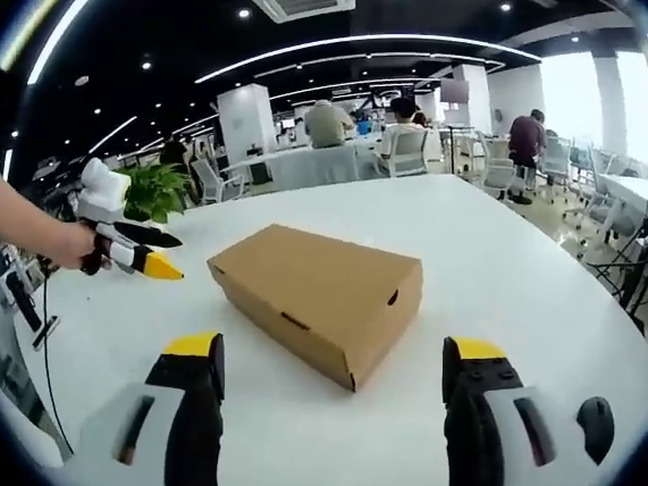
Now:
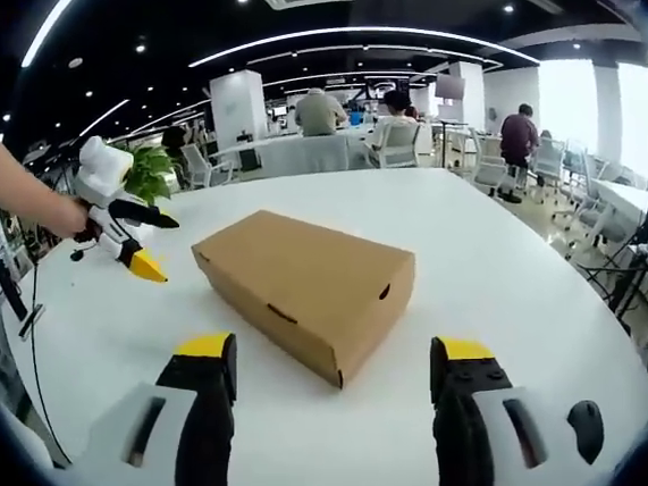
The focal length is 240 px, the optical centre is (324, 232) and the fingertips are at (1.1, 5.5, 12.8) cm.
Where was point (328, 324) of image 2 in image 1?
[339, 329]
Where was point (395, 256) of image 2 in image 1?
[402, 263]
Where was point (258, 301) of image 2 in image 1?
[272, 310]
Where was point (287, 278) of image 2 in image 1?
[300, 288]
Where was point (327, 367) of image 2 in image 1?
[339, 371]
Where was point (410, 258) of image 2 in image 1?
[417, 264]
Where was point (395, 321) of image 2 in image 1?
[407, 325]
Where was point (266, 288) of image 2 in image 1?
[280, 299]
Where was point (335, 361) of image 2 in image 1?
[346, 365]
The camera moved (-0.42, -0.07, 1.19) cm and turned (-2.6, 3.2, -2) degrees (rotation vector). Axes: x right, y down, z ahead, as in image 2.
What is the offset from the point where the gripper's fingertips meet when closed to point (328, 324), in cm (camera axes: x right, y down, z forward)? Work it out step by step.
Match in image 1: (339, 329)
Lens distortion: small
Without the rotation = (339, 329) rotated by (2.6, -3.2, 2) degrees = (322, 317)
Parallax in y = 317 − 324 = -7 px, too small to triangulate
Depth ≈ 18.8 cm
Right of the camera ≈ 0.4 cm
Down from the camera ≈ 7.6 cm
Offset = (right, down, depth) − fingertips = (0.4, 7.6, 18.8) − (1.1, 5.5, 12.8) = (-0.7, 2.1, 6.0) cm
Would the fingertips close on that exact spot? no
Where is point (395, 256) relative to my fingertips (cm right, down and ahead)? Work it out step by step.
Match in image 1: (402, 263)
Lens distortion: small
Without the rotation = (402, 263) rotated by (2.6, -3.2, 2) degrees = (386, 254)
Parallax in x = 386 − 395 = -9 px, too small to triangulate
Depth ≈ 26.5 cm
Right of the camera ≈ 8.1 cm
Down from the camera ≈ 2.7 cm
Offset = (right, down, depth) − fingertips = (8.1, 2.7, 26.5) − (1.1, 5.5, 12.8) = (7.0, -2.8, 13.7) cm
Would the fingertips close on that exact spot? no
